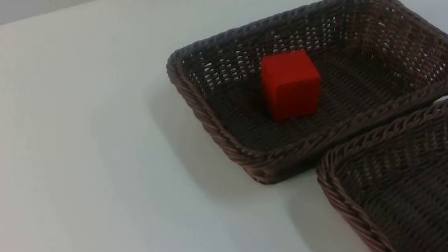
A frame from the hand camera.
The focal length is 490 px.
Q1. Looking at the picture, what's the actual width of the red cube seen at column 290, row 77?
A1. About 6.2 centimeters, judging by the image.

